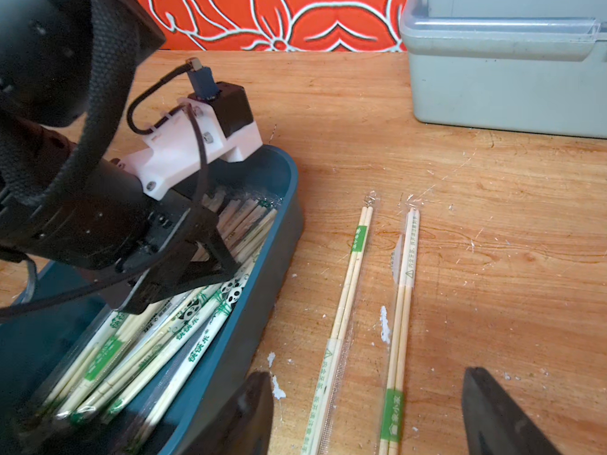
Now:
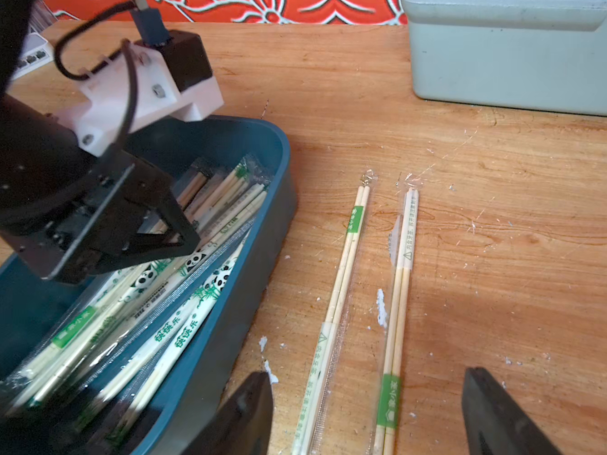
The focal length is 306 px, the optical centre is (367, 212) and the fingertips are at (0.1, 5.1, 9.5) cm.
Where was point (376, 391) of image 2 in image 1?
[380, 406]
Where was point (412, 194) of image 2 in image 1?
[414, 214]
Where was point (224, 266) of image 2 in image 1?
[235, 283]
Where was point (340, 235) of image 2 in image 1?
[345, 254]
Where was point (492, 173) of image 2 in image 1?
[490, 194]
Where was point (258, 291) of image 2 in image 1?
[267, 308]
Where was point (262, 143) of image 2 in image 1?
[270, 167]
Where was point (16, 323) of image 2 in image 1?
[41, 340]
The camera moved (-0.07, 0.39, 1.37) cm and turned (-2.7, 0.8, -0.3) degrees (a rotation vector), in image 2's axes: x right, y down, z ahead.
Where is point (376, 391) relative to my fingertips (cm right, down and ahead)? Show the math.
Same point in image 1: (380, 406)
Lens distortion: small
With the camera's turn undone = (380, 406) rotated by (2.7, -0.8, 0.3) degrees = (374, 386)
Disparity in y = 386 − 391 = -5 px, too small to triangulate
Depth by eye ≈ 20.1 cm
Right of the camera ≈ 0.6 cm
Down from the camera ≈ 11.0 cm
Offset = (right, down, depth) − fingertips = (0.6, 11.0, 20.1) − (0.1, 5.1, 9.5) = (0.5, 5.9, 10.6) cm
If I closed now, would that point be between the fingertips? no
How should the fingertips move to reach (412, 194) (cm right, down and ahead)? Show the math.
Same point in image 1: (414, 214)
Lens distortion: small
With the camera's turn undone = (414, 214) rotated by (2.7, -0.8, 0.3) degrees = (410, 200)
Disparity in y = 200 − 194 = 6 px, too small to triangulate
Depth by eye ≈ 28.6 cm
Right of the camera ≈ 4.2 cm
Down from the camera ≈ -1.5 cm
Offset = (right, down, depth) − fingertips = (4.2, -1.5, 28.6) − (0.1, 5.1, 9.5) = (4.1, -6.6, 19.1) cm
If I closed now, would that point be between the fingertips? no
